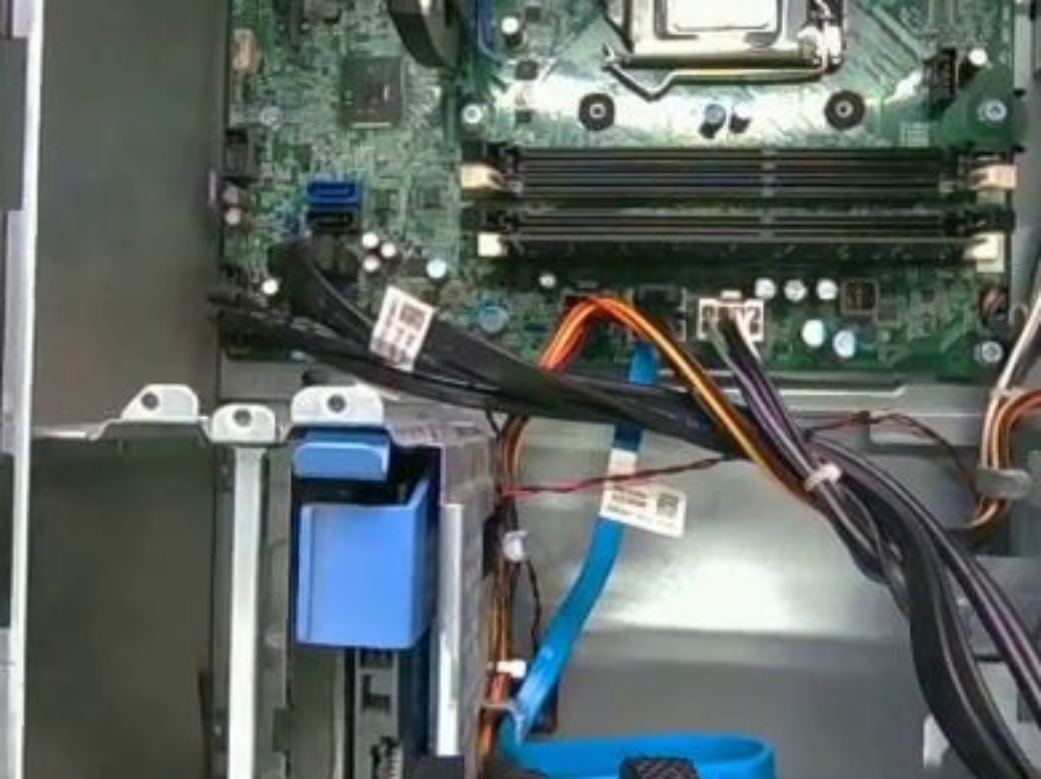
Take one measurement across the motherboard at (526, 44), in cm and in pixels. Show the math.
Real size ≈ 24.6 cm
Opposite edges: (233, 34), (1012, 63)
Size in pixels = sqrt((1012 - 233)^2 + (63 - 34)^2) = 780 px
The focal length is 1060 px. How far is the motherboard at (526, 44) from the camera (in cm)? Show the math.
Depth = focal length * real size / size in pixels = 1060 * 24.6 / 780 = 33.4 cm
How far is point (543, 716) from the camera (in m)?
0.340
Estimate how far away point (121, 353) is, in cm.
26.7
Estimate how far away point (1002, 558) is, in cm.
27.8
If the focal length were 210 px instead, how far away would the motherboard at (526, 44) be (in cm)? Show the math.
Depth = focal length * real size / size in pixels = 210 * 24.6 / 780 = 6.6 cm
